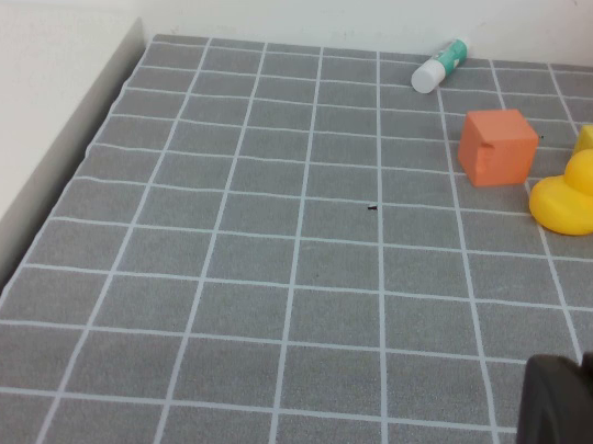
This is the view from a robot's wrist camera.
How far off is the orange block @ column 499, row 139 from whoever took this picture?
42.2 centimeters
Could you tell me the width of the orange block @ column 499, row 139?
5.0 centimeters
